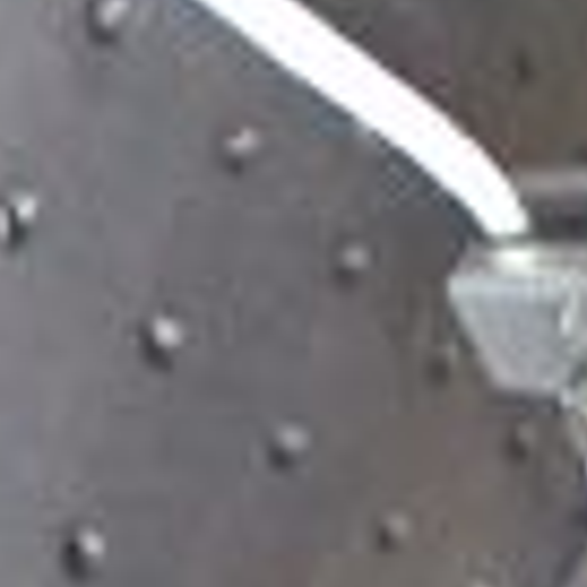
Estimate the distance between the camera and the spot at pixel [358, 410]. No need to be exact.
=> around 14cm
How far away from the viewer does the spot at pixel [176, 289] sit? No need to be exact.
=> around 12cm
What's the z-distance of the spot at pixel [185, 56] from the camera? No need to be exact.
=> around 12cm
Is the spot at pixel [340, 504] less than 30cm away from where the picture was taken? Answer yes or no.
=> yes
